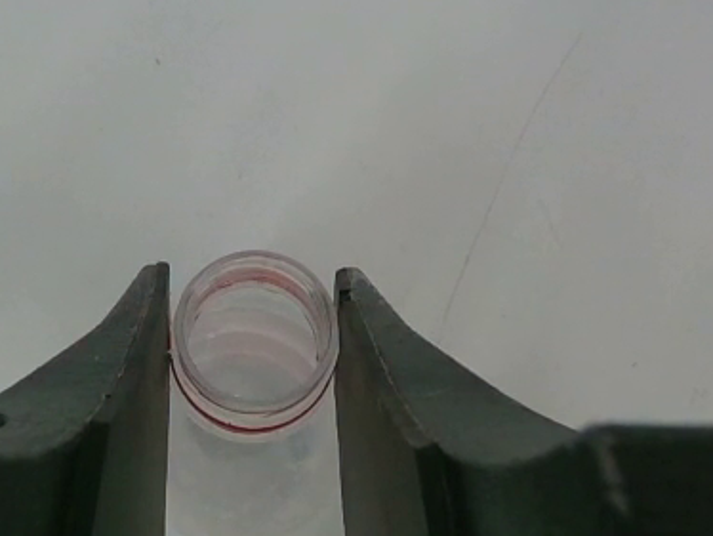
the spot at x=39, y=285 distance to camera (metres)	0.295
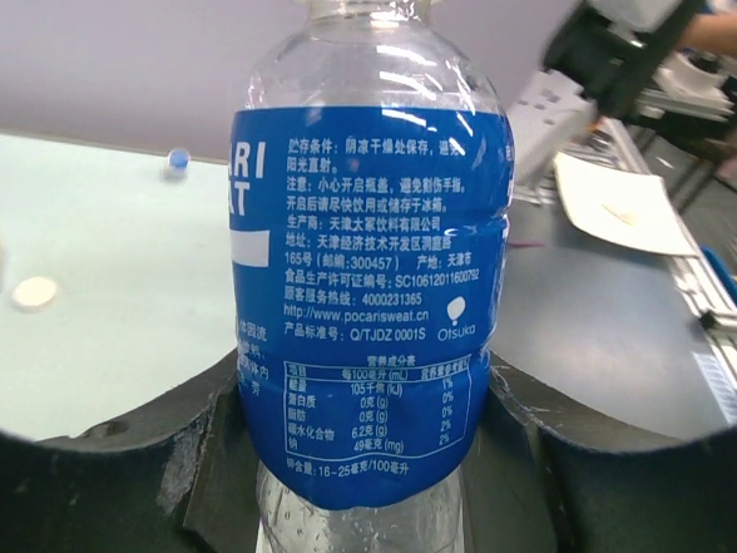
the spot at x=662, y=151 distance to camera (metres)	1.762
